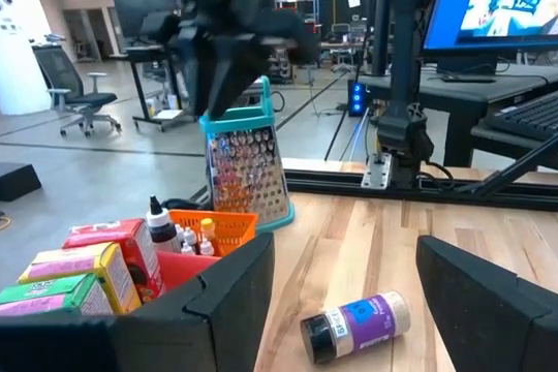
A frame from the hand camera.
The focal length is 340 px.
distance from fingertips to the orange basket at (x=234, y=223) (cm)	43.4
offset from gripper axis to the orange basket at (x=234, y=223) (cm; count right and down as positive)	[-13.9, 17.2]
